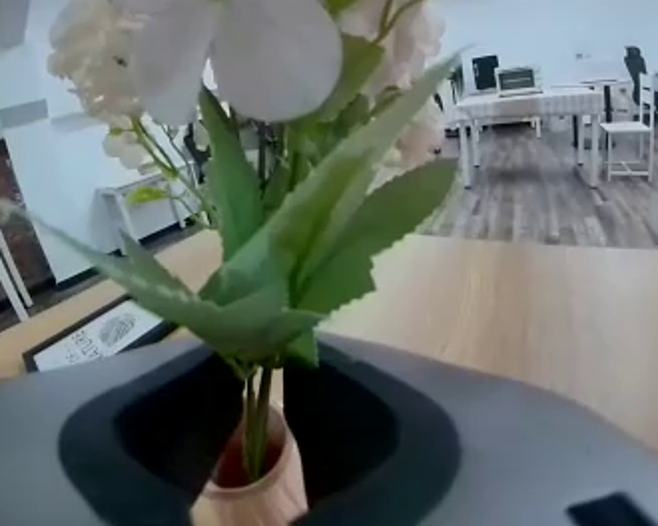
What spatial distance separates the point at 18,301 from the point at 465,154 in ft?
11.831

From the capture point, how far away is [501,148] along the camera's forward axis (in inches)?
138.24

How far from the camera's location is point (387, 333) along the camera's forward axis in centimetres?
33.8

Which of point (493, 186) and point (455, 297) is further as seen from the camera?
point (493, 186)

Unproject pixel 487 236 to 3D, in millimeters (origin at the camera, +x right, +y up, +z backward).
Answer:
(1017, 137, -1905)

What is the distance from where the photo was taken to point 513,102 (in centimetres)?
208.8

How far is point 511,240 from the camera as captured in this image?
1.796 meters

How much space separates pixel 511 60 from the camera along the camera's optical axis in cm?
381.3

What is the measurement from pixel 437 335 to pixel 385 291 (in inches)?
3.76

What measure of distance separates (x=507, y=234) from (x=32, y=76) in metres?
3.600

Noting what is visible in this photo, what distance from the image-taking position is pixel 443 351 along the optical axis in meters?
0.304

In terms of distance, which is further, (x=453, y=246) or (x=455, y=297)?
(x=453, y=246)

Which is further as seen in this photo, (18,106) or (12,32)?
(18,106)

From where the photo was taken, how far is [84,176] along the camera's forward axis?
6.800 ft

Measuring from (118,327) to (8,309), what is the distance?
8.857 feet

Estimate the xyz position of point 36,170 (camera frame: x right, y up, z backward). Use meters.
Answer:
(-2.302, 0.619, -1.618)

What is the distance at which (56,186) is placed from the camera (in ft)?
5.884
